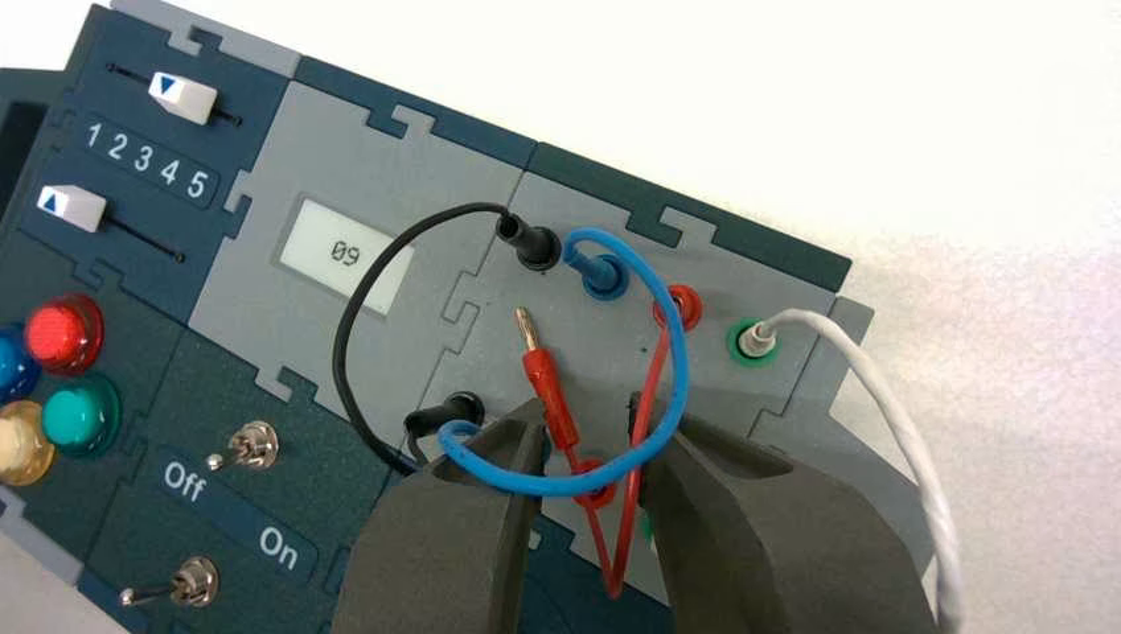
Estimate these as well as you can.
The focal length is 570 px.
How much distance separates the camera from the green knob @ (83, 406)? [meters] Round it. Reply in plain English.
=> From the lens, the green knob @ (83, 406) is about 0.21 m away.
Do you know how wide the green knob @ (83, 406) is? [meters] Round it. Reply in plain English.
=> From the image, the width of the green knob @ (83, 406) is estimated at 0.03 m.
